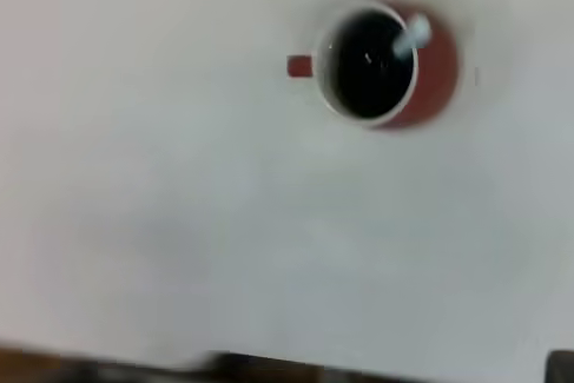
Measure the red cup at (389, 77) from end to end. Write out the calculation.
True size ≈ 10.2 cm
Endpoints: (339, 17), (426, 120)
Size in pixels = √((426 - 339)² + (120 - 17)²) = 135 px
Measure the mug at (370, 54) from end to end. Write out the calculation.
True size ≈ 10.2 cm
Endpoints: (338, 16), (426, 119)
Size in pixels = √((426 - 338)² + (119 - 16)²) = 135 px
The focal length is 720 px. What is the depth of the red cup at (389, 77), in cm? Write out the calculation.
Depth = focal length · true size / size in pixels = 720 · 10.2 / 135 = 54.4 cm
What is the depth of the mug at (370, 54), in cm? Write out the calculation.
Depth = focal length · true size / size in pixels = 720 · 10.2 / 135 = 54.4 cm
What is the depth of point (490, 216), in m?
0.56
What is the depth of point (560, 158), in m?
0.53
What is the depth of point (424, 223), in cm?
57.9
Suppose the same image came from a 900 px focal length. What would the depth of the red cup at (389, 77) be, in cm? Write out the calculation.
Depth = focal length · true size / size in pixels = 900 · 10.2 / 135 = 68.0 cm
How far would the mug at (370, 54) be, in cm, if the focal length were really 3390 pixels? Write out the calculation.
Depth = focal length · true size / size in pixels = 3390 · 10.2 / 135 = 256.1 cm
